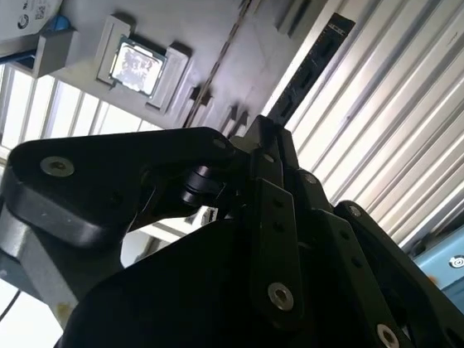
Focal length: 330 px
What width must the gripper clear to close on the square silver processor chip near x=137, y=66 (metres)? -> 0.036 m
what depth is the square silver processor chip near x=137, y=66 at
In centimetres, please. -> 25.2 cm
